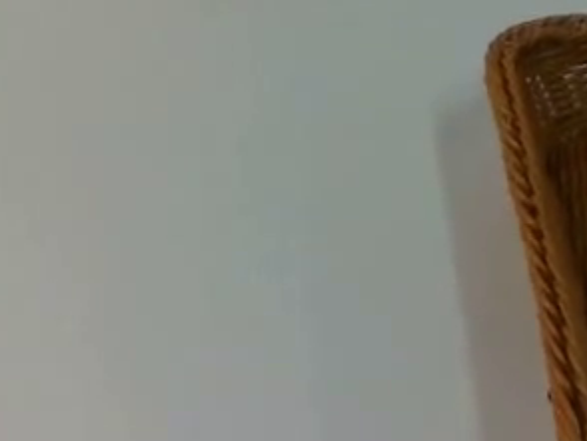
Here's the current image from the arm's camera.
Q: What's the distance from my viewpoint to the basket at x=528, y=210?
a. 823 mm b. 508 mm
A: b.
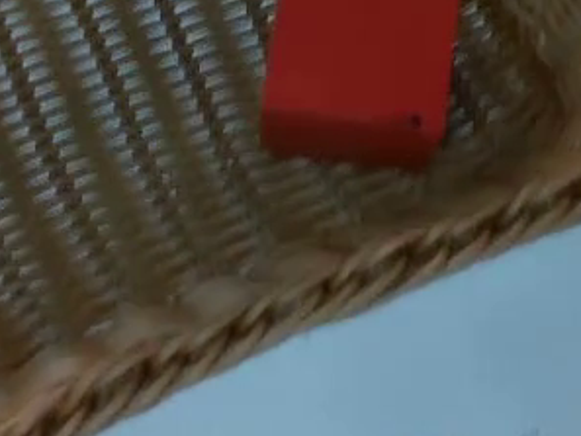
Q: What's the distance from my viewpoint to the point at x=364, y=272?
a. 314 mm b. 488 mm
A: a.
